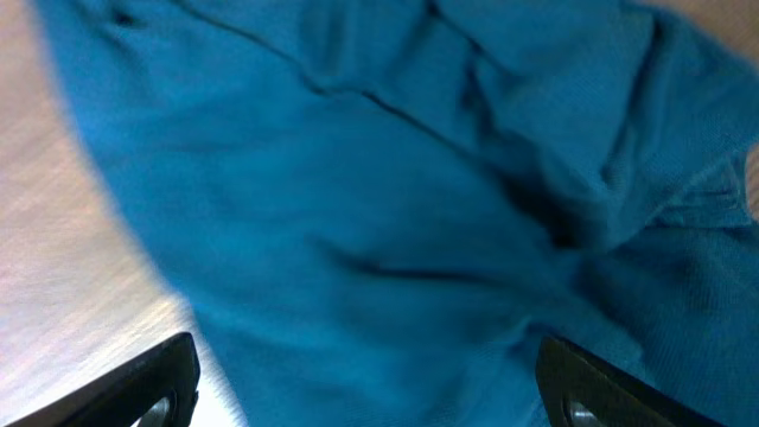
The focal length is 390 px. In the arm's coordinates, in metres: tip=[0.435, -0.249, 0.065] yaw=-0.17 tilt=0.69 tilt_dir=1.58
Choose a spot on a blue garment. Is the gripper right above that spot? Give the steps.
Blue garment: at (425, 179)
Going straight down, the gripper lands at: (396, 338)
Error right in the image ≈ 0.013 m
Error up in the image ≈ 0.062 m
Image right, in the arm's axes = (cos(yaw), sin(yaw)) = (cos(-0.17), sin(-0.17)) = (0.986, -0.169)
Image up, in the arm's axes = (-sin(yaw), cos(yaw)) = (0.169, 0.986)
Move = error right * image right + error up * image up = 0.013 * (0.986, -0.169) + 0.062 * (0.169, 0.986) = (0.023, 0.059) m
Target = tip + move = (0.435, -0.249) + (0.023, 0.059) = (0.458, -0.190) m
Length of the move = sqrt(0.023^2 + 0.059^2) = 0.063 m
Lined up (within 0.02 m)? 0.063 >= 0.02, so no
